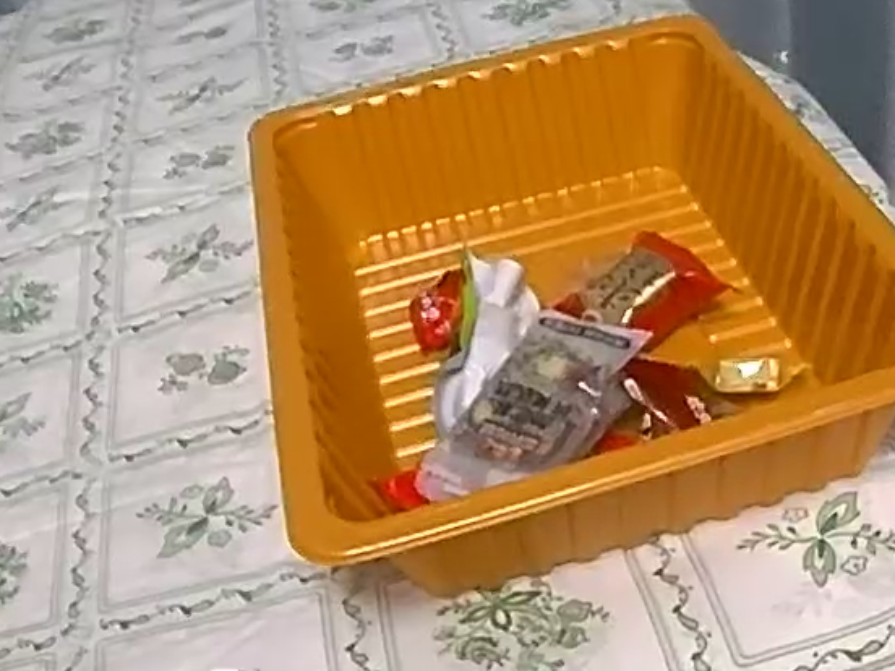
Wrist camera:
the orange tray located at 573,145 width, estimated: 21.5 cm
